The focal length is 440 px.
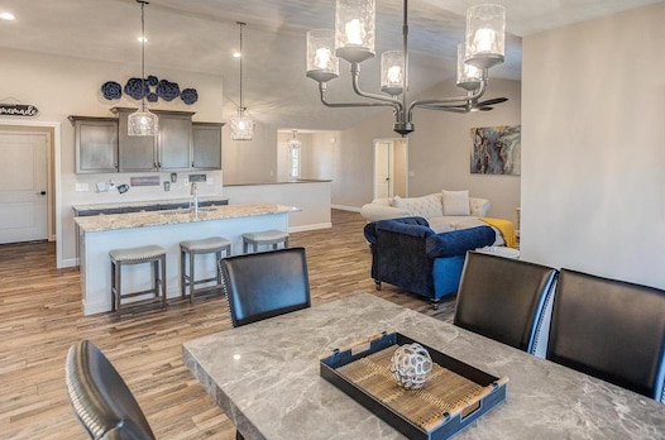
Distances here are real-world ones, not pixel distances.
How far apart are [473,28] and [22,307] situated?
491 cm

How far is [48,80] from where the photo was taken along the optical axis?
19.7 ft

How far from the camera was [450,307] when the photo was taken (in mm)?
4412

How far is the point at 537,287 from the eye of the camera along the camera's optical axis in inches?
72.7

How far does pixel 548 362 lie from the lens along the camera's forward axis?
1518mm

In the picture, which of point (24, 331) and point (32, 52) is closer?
point (24, 331)

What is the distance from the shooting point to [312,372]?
147 cm

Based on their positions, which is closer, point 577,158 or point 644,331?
point 644,331

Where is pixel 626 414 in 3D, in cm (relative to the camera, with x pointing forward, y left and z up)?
(116, -82, -54)

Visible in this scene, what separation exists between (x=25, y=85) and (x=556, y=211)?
6.42 metres

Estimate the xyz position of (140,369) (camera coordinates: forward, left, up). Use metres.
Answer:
(3.15, 1.34, -1.06)

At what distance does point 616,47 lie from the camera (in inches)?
92.8

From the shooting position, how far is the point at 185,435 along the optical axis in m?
2.38

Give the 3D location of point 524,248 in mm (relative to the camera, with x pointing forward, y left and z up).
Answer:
(2918, -1320, -196)

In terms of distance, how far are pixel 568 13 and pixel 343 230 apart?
7.05m

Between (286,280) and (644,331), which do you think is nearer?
(644,331)

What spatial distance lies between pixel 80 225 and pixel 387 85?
3552 mm

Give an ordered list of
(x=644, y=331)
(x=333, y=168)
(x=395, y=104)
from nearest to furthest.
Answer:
(x=644, y=331), (x=395, y=104), (x=333, y=168)

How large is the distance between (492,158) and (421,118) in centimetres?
215

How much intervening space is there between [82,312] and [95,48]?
3502 mm

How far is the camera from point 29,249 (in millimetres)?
7396

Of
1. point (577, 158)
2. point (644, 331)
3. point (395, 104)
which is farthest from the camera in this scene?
point (577, 158)

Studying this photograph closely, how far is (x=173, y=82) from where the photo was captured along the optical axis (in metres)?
6.71
